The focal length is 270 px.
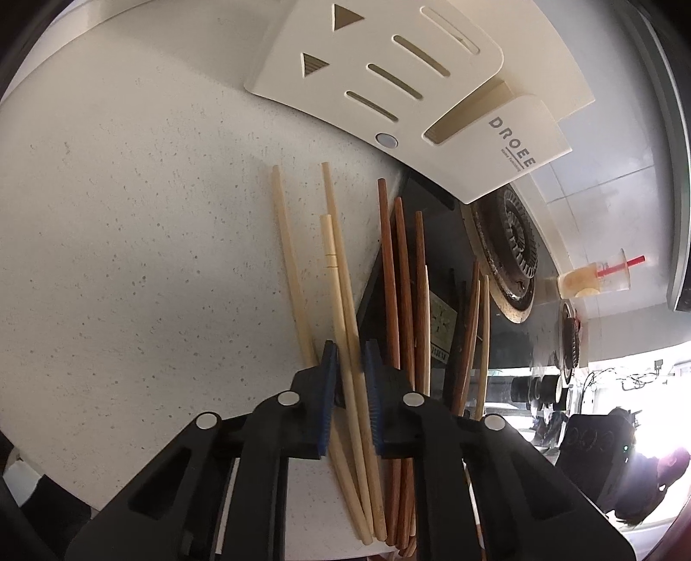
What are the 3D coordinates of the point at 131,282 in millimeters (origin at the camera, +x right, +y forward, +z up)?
(-92, 84, 1)

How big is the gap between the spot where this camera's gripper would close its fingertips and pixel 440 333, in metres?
0.078

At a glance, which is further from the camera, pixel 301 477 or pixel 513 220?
pixel 513 220

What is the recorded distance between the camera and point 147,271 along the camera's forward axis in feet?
0.292

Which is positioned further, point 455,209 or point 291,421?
point 455,209

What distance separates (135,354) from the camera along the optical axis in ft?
0.261

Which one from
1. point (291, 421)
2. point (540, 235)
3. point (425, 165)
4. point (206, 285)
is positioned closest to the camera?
point (291, 421)

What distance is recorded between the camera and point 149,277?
8.9cm

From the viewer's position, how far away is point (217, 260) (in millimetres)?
109

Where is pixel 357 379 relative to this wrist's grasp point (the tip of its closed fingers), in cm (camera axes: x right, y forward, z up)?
(0.4, -0.8, -1.1)

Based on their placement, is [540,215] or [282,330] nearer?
[282,330]

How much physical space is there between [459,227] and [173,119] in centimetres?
22.8

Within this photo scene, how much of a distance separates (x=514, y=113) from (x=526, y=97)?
0.60 inches

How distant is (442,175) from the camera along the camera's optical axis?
0.609 ft

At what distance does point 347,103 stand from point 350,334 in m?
0.134

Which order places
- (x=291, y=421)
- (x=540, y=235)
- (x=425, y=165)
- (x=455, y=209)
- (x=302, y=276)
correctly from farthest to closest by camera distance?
(x=540, y=235)
(x=455, y=209)
(x=425, y=165)
(x=302, y=276)
(x=291, y=421)

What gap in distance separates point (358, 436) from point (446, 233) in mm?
162

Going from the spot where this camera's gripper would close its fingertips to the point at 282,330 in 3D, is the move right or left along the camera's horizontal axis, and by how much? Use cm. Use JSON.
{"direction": "left", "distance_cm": 3.2}

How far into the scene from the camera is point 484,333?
0.617 feet

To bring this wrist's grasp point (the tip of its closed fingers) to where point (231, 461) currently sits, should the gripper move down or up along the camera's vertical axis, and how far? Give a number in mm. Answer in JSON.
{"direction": "down", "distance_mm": 18}

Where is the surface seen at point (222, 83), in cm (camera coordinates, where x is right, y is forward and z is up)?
(-8.3, 12.0, 13.1)

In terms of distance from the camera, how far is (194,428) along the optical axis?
0.060 m

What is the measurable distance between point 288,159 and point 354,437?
6.23 inches

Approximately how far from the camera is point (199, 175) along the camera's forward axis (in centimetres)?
10.9

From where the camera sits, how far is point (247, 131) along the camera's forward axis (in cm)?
12.7

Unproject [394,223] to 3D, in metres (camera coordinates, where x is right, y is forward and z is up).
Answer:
(0.029, 0.172, 0.041)

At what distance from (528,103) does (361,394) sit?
19.3 centimetres
